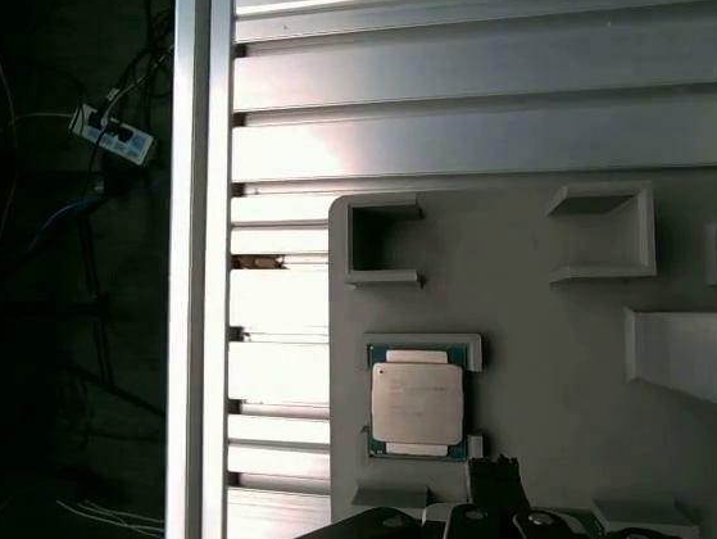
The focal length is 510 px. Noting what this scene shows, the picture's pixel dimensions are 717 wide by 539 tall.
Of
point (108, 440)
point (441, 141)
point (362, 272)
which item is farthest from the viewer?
point (108, 440)

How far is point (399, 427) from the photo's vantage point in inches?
9.29

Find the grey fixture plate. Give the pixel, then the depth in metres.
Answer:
[549,357], 0.234 metres

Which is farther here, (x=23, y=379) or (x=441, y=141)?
(x=23, y=379)

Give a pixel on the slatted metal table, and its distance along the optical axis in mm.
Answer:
(472, 100), 257 mm

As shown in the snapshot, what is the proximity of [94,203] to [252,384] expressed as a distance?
1045mm

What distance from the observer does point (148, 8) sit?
1133 millimetres

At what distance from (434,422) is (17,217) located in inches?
49.70

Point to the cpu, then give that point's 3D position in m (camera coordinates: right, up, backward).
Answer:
[418, 402], at (0.028, -0.062, -0.235)

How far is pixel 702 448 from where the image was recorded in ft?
0.71

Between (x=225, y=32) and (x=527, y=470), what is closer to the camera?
(x=527, y=470)

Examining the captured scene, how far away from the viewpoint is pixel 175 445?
0.26 m

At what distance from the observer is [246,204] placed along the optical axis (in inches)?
10.67

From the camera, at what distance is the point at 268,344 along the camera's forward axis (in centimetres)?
26.3

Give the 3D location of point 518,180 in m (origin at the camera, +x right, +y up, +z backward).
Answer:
(0.077, 0.043, -0.250)

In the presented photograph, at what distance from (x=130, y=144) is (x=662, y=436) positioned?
113.5 cm

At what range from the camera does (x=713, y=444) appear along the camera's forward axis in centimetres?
21.6

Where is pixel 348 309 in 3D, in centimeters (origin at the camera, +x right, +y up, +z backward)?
(-0.5, -2.0, -25.2)

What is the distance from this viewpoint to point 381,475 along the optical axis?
0.785 feet

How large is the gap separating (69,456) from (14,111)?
82.2 centimetres
